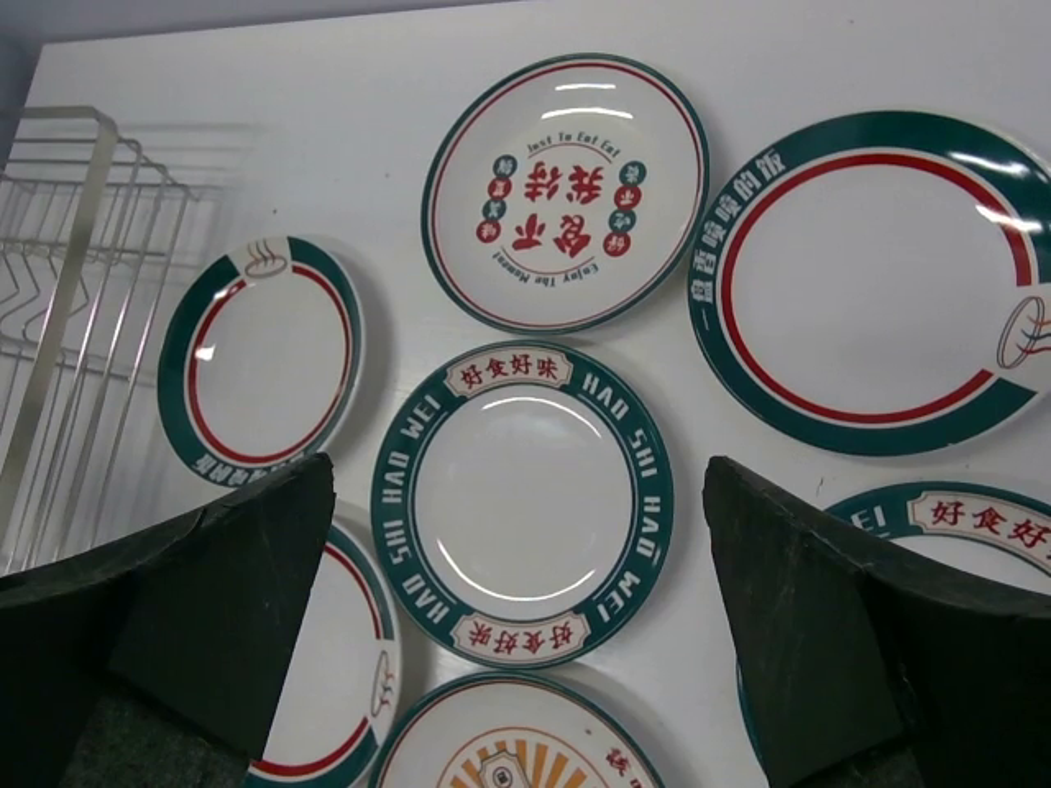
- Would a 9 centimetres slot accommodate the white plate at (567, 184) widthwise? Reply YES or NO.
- NO.
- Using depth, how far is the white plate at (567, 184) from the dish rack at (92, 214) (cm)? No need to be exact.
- 34 centimetres.
